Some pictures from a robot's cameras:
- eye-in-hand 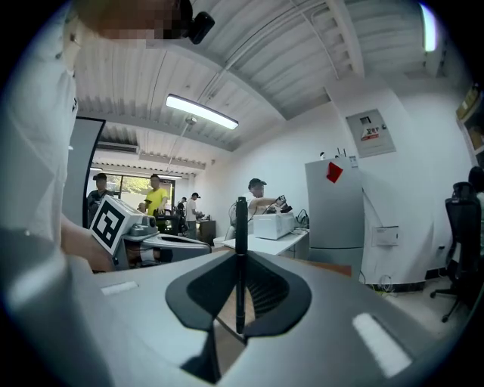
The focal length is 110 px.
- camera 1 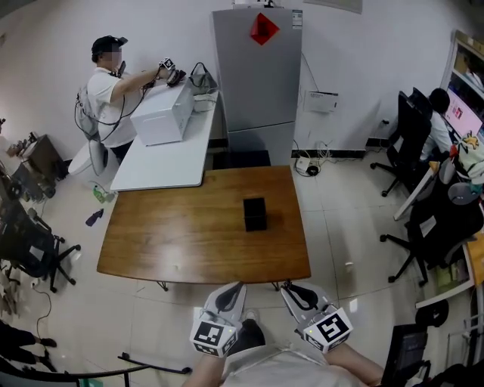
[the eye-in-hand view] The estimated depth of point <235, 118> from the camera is 2.10 m.
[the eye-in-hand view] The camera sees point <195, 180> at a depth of 5.04 m.
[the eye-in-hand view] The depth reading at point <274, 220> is 1.08 m.
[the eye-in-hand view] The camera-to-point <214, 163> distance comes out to 3.82 m.
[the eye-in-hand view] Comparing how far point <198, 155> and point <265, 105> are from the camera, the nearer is point <265, 105>.
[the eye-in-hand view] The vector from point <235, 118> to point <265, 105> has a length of 0.75 m.
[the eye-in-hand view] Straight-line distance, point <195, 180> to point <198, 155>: 1.74 m.
